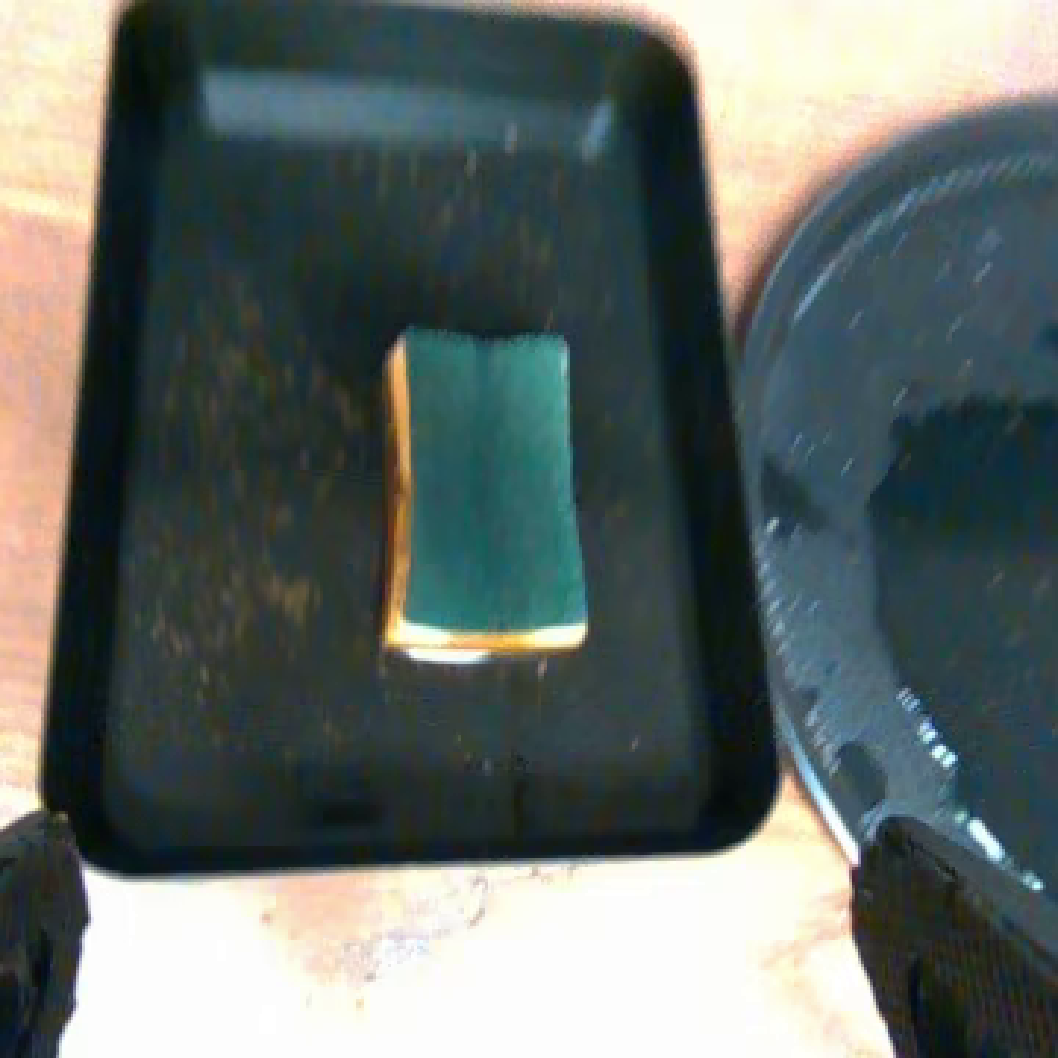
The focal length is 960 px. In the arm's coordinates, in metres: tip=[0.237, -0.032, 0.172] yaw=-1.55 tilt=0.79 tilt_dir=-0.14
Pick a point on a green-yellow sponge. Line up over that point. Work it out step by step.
Green-yellow sponge: at (486, 492)
Where the gripper would land: (363, 853)
Gap right in the picture ≈ 0.028 m
Gap up in the picture ≈ 0.097 m
Picture right, in the arm's axes = (cos(yaw), sin(yaw)) = (cos(-1.55), sin(-1.55)) = (0.021, -1.000)
Picture up, in the arm's axes = (-sin(yaw), cos(yaw)) = (1.000, 0.021)
Move = gap right × picture right + gap up × picture up = 0.028 × (0.021, -1.000) + 0.097 × (1.000, 0.021) = (0.098, -0.026) m
Goal = tip + move = (0.237, -0.032) + (0.098, -0.026) = (0.335, -0.058) m
Length of the move = √(0.098² + (-0.026)²) = 0.101 m
Lined up before moving (within 0.02 m)? 0.101 ≥ 0.02, so no
